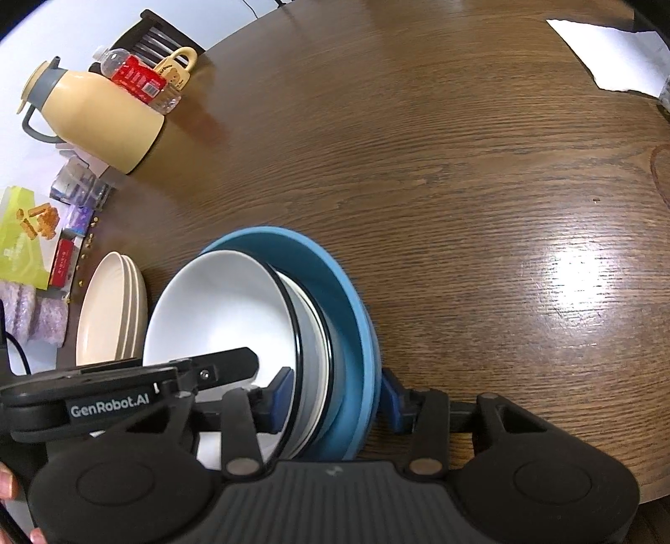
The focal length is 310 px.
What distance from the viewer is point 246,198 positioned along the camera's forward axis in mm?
278

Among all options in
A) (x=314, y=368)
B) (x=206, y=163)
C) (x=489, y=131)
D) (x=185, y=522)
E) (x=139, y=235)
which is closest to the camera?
(x=185, y=522)

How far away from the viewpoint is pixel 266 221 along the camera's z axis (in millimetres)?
258

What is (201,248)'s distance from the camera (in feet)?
0.961

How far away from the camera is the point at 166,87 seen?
0.431 meters

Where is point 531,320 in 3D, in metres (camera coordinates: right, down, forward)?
(0.110, 0.011, 0.151)

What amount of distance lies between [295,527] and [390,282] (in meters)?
0.167

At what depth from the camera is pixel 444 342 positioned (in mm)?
171

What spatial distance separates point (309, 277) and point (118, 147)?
21.59 inches

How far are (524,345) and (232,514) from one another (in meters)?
0.164

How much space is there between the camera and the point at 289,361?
0.516 feet

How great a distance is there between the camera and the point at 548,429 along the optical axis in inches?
2.50

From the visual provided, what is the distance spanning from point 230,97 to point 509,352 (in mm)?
464

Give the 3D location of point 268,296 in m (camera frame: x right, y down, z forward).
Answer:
(-0.034, -0.003, 0.153)

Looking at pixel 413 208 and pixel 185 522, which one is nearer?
pixel 185 522

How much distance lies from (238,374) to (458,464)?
12.5cm

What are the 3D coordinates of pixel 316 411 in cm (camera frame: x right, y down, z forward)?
(-0.7, 4.2, 11.4)

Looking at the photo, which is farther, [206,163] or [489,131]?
[206,163]

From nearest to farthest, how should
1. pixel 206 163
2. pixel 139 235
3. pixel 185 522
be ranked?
pixel 185 522
pixel 206 163
pixel 139 235

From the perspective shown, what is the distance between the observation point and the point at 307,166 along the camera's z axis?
25.2 centimetres

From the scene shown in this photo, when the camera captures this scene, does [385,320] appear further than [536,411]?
Yes

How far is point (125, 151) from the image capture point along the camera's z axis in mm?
430

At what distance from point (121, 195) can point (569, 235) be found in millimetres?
672
